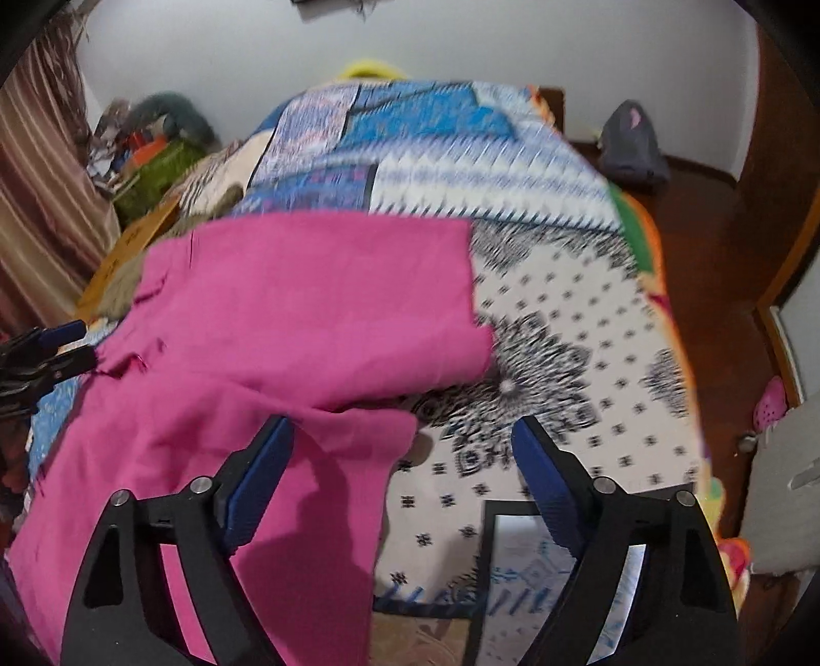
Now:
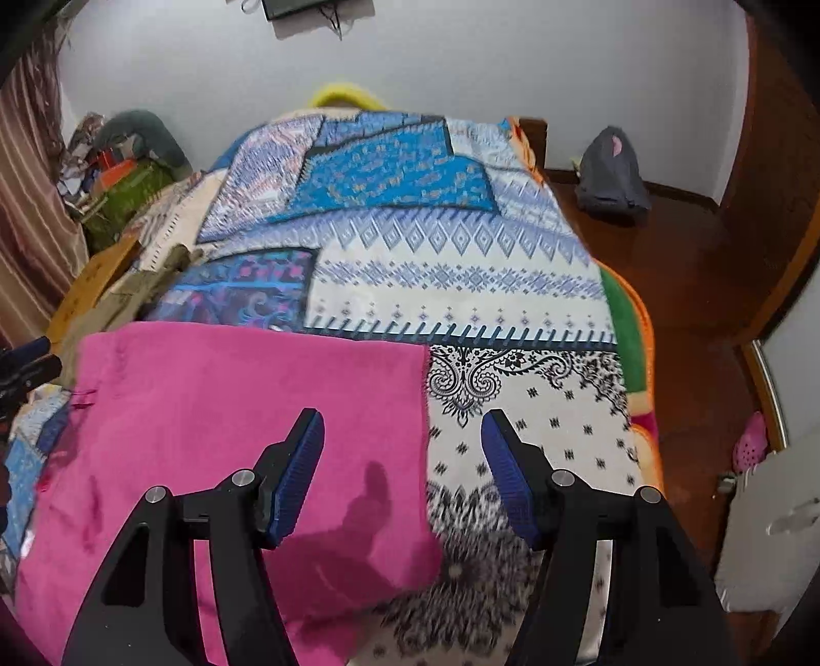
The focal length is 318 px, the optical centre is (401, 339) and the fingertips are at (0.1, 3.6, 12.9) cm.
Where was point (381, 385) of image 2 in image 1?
[432, 246]
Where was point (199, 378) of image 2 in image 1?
[273, 249]
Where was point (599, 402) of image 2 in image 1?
[613, 270]
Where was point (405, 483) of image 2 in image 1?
[457, 313]
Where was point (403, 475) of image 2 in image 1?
[454, 307]
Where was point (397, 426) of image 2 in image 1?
[448, 274]
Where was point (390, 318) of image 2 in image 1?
[438, 205]
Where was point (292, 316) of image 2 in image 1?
[358, 205]
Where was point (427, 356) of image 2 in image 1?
[470, 227]
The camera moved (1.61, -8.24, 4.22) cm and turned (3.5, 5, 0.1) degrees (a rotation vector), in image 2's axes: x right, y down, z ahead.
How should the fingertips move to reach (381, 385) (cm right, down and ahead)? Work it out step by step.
Same point in image 1: (432, 246)
Lens distortion: small
With the camera's turn undone = (432, 246) rotated by (-3.5, -5, -0.1) degrees = (404, 267)
Shift in y = 267 − 385 = -118 px
Pixels from centre = 267 − 339 = -72 px
Depth = (focal length × move down − pixels from centre × move ahead) / shift = (318 × (-8.24) − (-72) × 4.22) / (-118) = (-2620.32 − (-303.84)) / (-118) = -2316.48 / (-118) = 19.6 cm
Right of the camera = (x − centre x) × depth / focal length = (381 − 401) × 19.6 / 318 = -1.2 cm
Down from the camera = (y − centre y) × depth / focal length = (385 − 339) × 19.6 / 318 = 2.8 cm
From the fingertips = (right, down, depth) − fingertips = (-1.2, 2.8, 19.6) − (0.1, 3.6, 12.9) = (-1.3, -0.8, 6.7) cm
Would closing now pinch that exact spot? no
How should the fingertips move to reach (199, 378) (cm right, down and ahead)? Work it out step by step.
Same point in image 1: (273, 249)
Lens distortion: too large to triangulate
Depth ≈ 17.7 cm
Right of the camera ≈ -13.3 cm
Down from the camera ≈ 2.6 cm
From the fingertips = (right, down, depth) − fingertips = (-13.3, 2.6, 17.7) − (0.1, 3.6, 12.9) = (-13.4, -1.0, 4.8) cm
Would closing now pinch that exact spot? no
